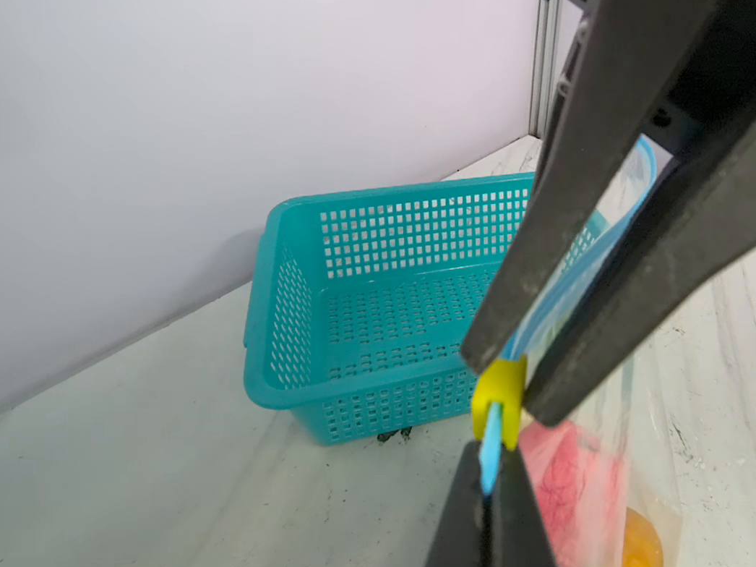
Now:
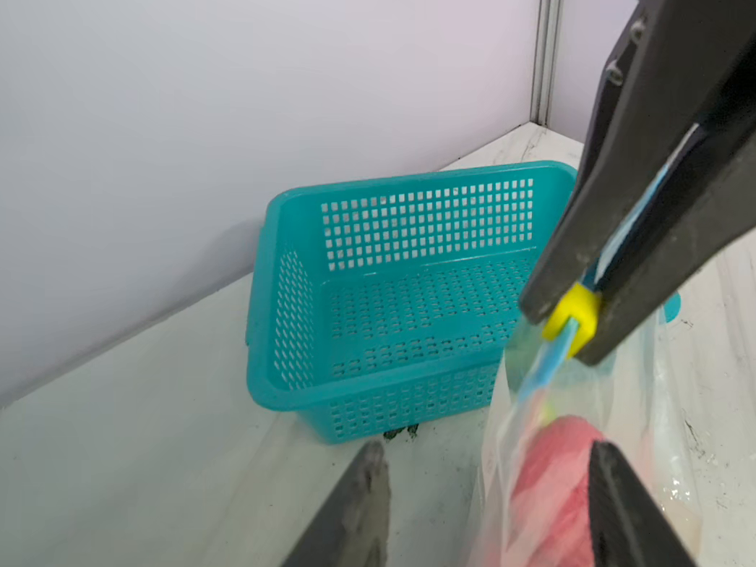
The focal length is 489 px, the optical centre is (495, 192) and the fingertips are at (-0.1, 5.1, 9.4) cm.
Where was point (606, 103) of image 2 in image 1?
[556, 112]
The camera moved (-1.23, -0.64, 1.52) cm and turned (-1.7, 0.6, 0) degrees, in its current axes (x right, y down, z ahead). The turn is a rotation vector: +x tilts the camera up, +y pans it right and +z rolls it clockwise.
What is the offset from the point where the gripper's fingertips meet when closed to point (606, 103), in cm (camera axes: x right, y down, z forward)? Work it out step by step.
Match in image 1: (556, 112)
Lens distortion: small
Without the rotation = (556, 112) rotated by (1.7, -0.6, 0) degrees = (551, 97)
Parallax in x = 551 - 606 = -55 px
Pixels from centre = 551 - 495 = 56 px
Depth = (focal length * move right - pixels from centre * move ahead) / parallax = (489 * (-1.23) - 56 * 1.52) / (-55) = (-601.47 - 85.12) / (-55) = -686.59 / (-55) = 12.5 cm
Right of the camera ≈ 2.9 cm
Down from the camera ≈ -2.1 cm
From the fingertips = (right, down, depth) - fingertips = (2.9, -2.1, 12.5) - (-0.1, 5.1, 9.4) = (3.0, -7.2, 3.1) cm
Between the fingers? no
